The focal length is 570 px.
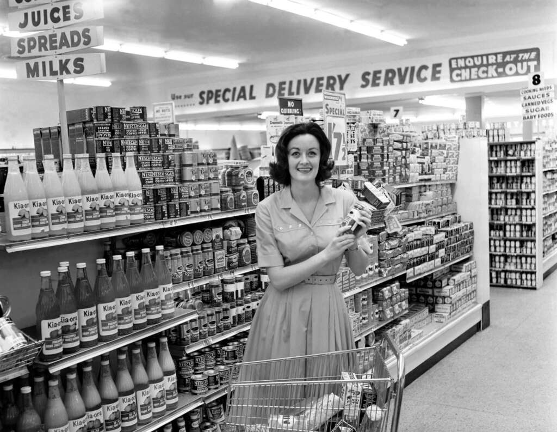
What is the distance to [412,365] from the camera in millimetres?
5137

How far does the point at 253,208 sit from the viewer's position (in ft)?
12.7

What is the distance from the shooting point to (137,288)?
2.80 metres

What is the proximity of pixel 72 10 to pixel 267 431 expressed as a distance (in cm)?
226

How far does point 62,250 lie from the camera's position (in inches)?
120

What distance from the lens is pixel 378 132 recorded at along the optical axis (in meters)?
5.31

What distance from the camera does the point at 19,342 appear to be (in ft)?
6.28

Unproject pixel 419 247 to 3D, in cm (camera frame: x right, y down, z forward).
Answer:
(136, 31, 553)

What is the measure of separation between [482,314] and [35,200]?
5.60 metres

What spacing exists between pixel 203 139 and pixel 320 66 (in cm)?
944

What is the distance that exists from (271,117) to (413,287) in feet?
9.54

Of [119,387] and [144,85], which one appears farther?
[144,85]

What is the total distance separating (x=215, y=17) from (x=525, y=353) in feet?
24.5

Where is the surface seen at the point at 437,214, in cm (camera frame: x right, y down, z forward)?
(175, -2, 627)

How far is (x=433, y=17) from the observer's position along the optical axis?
10.5 metres

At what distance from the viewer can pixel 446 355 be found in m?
5.83

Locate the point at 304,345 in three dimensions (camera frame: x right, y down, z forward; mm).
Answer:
(126, 614, 2719)

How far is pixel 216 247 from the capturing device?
3.63 metres

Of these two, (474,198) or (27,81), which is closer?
(474,198)

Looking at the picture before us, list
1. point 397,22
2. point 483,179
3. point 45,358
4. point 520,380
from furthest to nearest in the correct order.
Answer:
point 397,22
point 483,179
point 520,380
point 45,358

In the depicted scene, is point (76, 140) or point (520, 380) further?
point (520, 380)

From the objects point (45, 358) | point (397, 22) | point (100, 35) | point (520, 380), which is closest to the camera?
point (45, 358)

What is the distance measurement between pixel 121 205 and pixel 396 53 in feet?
38.6
